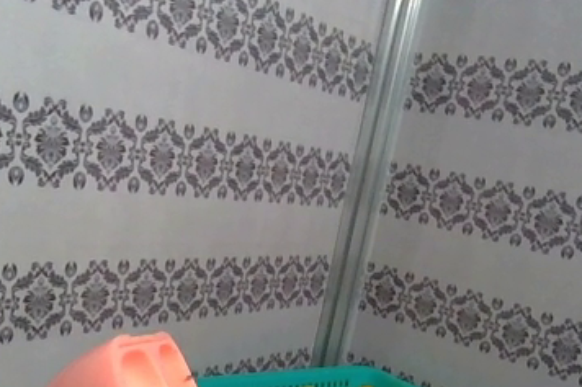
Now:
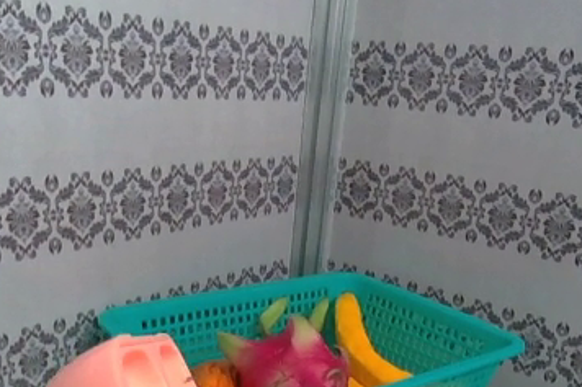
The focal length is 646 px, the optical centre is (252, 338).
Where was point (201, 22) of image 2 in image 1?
[264, 135]
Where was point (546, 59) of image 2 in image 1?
[565, 202]
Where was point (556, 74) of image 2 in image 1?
[573, 216]
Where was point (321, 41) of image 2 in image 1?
[363, 158]
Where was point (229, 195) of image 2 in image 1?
[269, 286]
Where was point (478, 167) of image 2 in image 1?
[496, 286]
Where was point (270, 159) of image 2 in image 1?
[307, 257]
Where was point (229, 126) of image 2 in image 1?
[277, 226]
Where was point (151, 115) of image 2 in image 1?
[213, 213]
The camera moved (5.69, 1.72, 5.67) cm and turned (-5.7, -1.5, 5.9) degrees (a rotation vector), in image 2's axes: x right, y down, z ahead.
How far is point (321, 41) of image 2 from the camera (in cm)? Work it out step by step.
Match in image 1: (363, 158)
Lens distortion: small
Without the rotation = (363, 158) rotated by (5.7, 1.5, -5.9) degrees = (361, 74)
Parallax in x = 361 − 321 = 40 px
Pixels from centre = 361 − 252 = 109 px
Depth = (focal length × move right − pixels from centre × move ahead) ÷ parallax = (646 × 5.69 − 109 × 5.67) ÷ 40 = (3675.74 − 618.03) ÷ 40 = 3057.71 ÷ 40 = 76.4 cm
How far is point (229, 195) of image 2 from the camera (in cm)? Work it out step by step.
Match in image 1: (269, 286)
Lens distortion: small
Without the rotation = (269, 286) rotated by (5.7, 1.5, -5.9) degrees = (277, 218)
Parallax in x = 277 − 229 = 48 px
Pixels from centre = 277 − 252 = 25 px
Depth = (focal length × move right − pixels from centre × move ahead) ÷ parallax = (646 × 5.69 − 25 × 5.67) ÷ 48 = (3675.74 − 141.75) ÷ 48 = 3533.99 ÷ 48 = 73.6 cm
